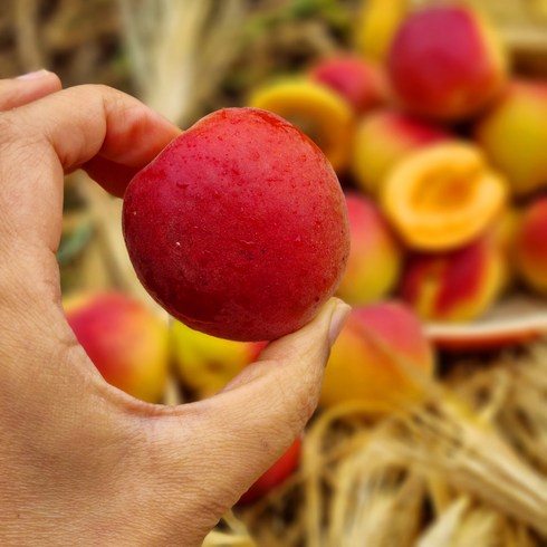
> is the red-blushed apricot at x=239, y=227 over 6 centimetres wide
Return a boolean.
False
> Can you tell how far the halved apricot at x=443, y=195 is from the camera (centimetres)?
50.3 centimetres
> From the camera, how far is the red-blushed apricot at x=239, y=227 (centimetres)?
23.0 centimetres
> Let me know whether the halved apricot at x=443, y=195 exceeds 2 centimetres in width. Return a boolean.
True
